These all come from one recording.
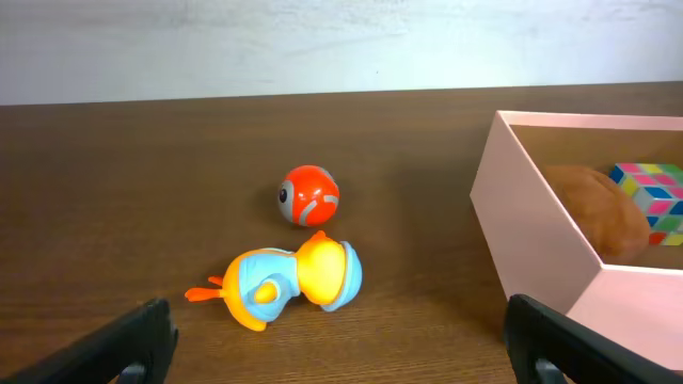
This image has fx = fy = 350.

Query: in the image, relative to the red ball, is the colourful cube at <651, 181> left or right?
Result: right
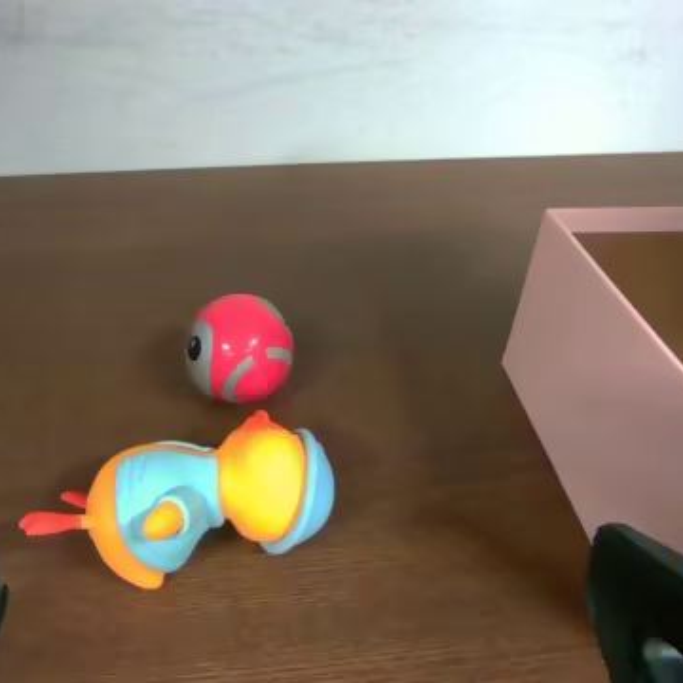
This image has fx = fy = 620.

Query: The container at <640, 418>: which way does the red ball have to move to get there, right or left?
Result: right
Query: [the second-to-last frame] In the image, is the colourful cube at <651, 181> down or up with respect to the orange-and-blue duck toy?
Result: up
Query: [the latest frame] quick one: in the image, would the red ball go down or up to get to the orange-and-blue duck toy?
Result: down
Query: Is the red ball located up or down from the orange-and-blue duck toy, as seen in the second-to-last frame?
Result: up
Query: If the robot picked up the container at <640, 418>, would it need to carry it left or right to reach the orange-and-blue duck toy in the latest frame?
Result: left
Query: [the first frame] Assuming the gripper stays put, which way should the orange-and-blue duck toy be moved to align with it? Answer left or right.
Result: right
